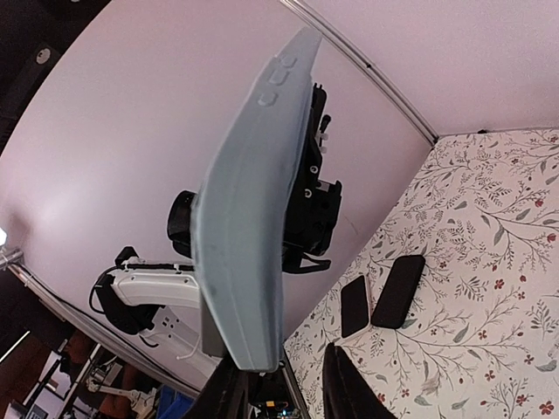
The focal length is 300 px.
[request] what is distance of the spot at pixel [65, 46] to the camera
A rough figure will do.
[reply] Approximately 166 centimeters
